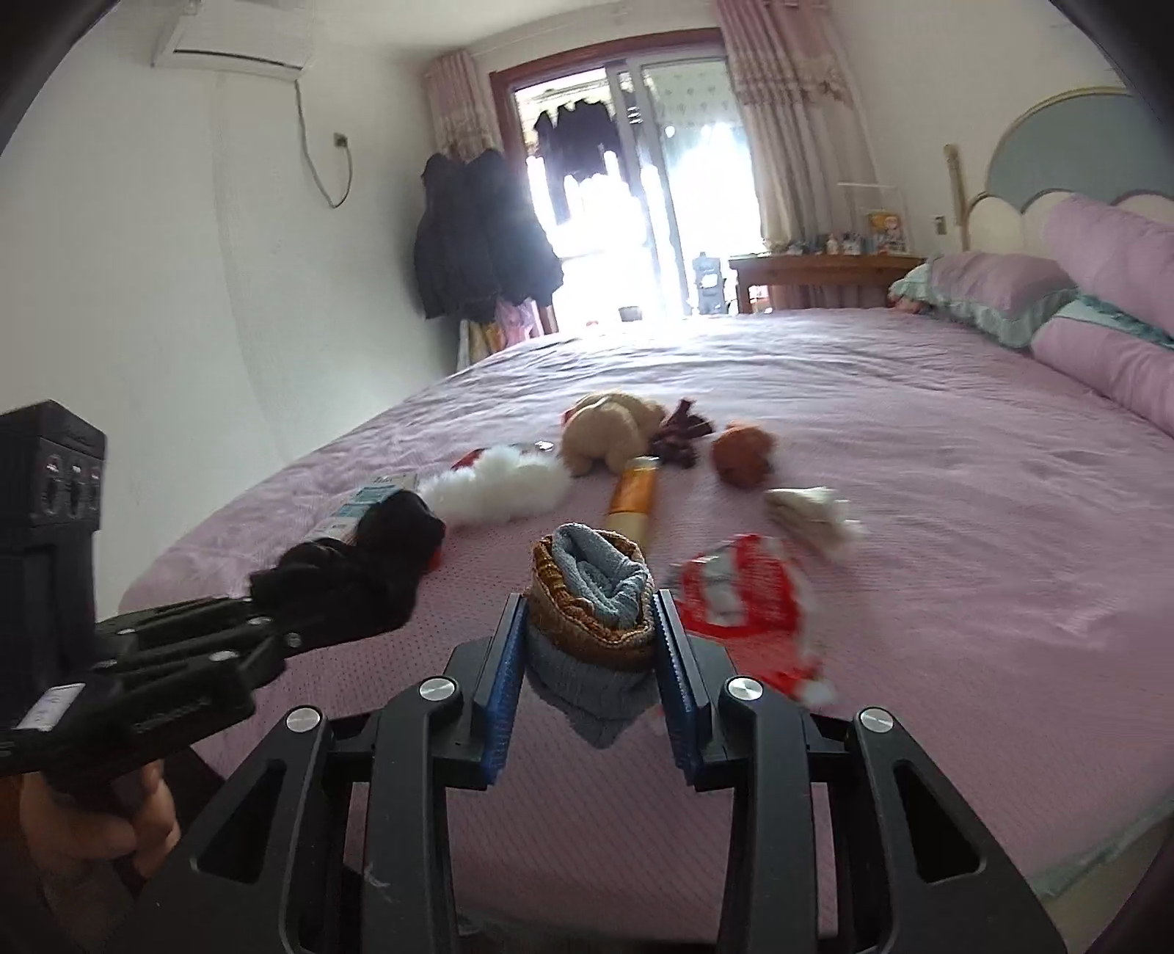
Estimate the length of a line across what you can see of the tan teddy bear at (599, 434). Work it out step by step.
Real span ≈ 8.4 cm
Edge pixels: (563, 434), (653, 434)
Span in pixels = 653 - 563 = 90 px
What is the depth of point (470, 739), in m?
0.070
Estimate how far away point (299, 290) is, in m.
1.392
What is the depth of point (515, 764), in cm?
17.1
